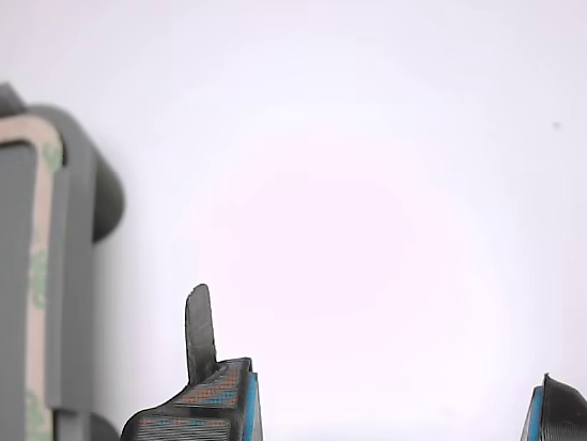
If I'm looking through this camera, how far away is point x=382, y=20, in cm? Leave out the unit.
35.3
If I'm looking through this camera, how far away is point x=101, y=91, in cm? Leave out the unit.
35.2
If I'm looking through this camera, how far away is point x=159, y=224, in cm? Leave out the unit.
32.4
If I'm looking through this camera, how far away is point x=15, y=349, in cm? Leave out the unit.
25.4
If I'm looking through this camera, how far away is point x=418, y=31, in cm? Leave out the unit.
34.9
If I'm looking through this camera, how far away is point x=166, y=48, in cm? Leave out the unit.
35.8
